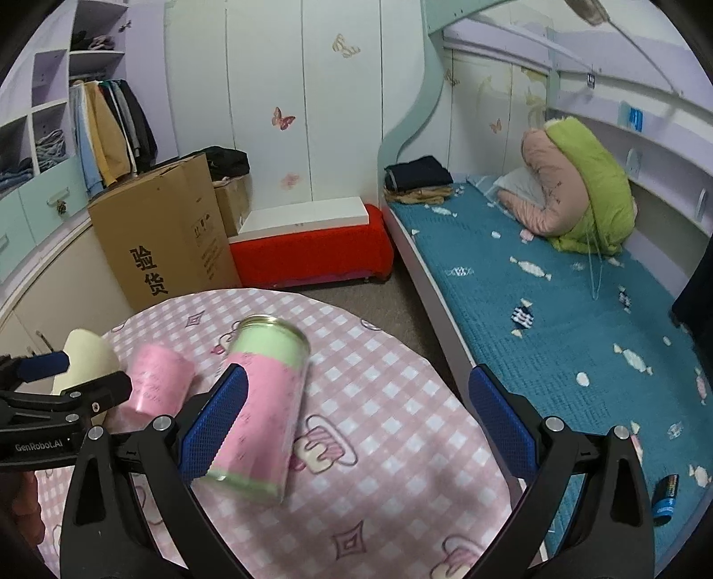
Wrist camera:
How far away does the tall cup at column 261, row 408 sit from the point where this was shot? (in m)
That's 0.153m.

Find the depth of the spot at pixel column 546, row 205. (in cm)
It's roughly 94.6cm from the lens.

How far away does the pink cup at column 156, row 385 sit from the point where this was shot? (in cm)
It's 17.4cm away.

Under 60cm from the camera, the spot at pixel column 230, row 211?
no

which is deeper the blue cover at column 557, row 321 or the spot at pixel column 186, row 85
I think the spot at pixel column 186, row 85.

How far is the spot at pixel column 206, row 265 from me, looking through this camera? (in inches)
Roughly 36.2in.

